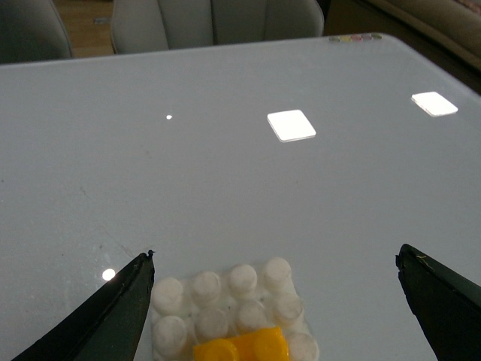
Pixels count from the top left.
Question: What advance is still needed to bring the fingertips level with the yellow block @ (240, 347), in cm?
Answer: 4 cm

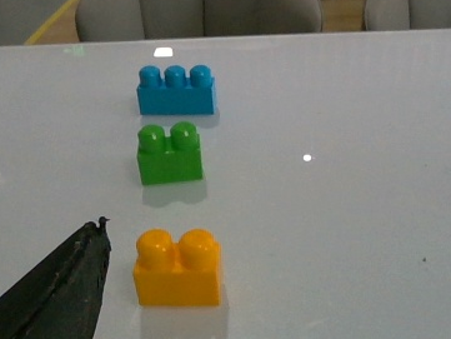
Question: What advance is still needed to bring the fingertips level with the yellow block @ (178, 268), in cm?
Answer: 19 cm

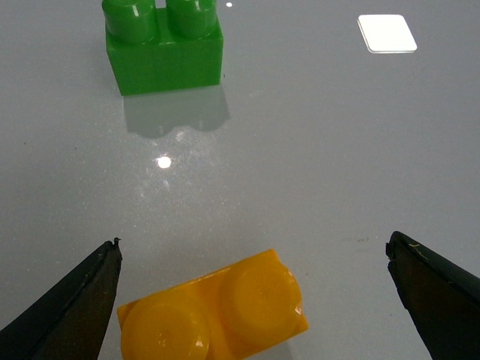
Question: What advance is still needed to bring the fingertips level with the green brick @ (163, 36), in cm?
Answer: 11 cm

